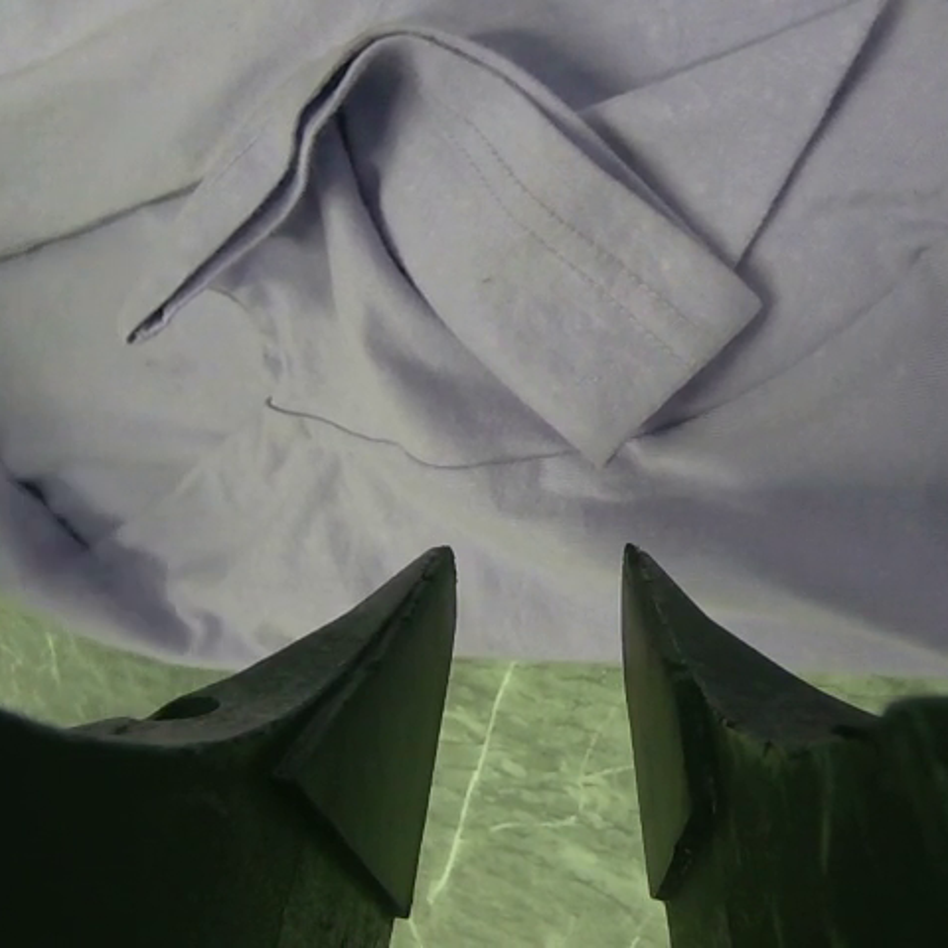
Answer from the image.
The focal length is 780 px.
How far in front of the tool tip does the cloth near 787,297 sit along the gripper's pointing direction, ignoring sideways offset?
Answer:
Approx. 4.7 cm.
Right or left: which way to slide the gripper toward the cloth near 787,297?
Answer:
I'd say right.
